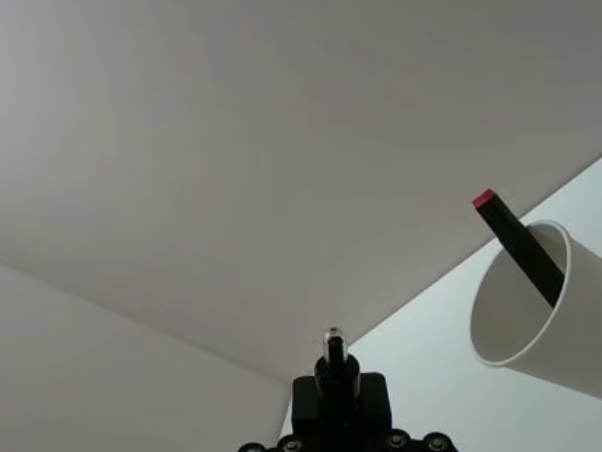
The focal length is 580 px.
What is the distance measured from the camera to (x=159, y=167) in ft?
2.149

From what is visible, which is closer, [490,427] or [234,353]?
[490,427]

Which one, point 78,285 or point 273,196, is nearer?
point 273,196

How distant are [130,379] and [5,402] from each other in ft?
0.574

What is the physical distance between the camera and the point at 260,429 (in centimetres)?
96.6

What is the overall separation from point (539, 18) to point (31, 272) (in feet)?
2.782

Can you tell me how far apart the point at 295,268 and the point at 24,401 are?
0.450 metres

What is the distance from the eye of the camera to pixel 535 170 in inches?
21.04

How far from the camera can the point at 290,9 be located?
46.0cm

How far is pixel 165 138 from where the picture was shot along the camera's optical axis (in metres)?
0.616

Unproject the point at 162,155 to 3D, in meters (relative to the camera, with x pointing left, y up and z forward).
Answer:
(0.152, 0.078, 0.641)

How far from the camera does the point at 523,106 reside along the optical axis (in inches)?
18.93

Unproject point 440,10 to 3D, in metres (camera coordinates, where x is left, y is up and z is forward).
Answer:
(-0.106, 0.164, 0.431)

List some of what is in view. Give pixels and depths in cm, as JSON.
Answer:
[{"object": "pen holder", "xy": [580, 326], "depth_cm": 28.7}]

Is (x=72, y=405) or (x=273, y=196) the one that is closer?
(x=273, y=196)

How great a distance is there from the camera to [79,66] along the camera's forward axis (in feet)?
1.847

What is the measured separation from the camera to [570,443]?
40.0cm

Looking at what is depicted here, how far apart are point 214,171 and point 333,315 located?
0.305 meters
